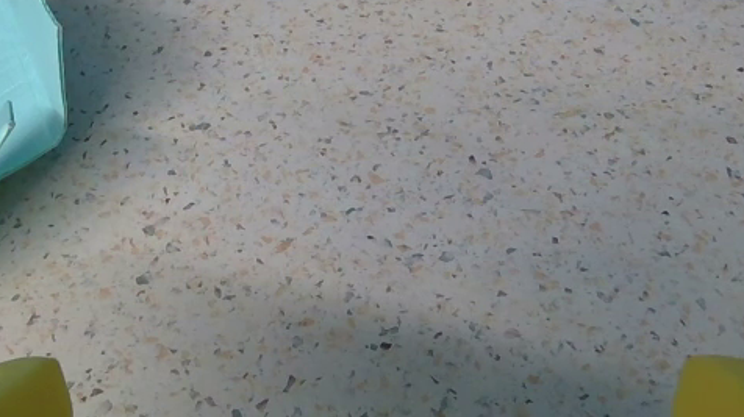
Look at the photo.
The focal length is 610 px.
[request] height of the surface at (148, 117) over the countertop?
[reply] about 0 millimeters
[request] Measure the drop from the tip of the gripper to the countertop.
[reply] about 72 millimeters
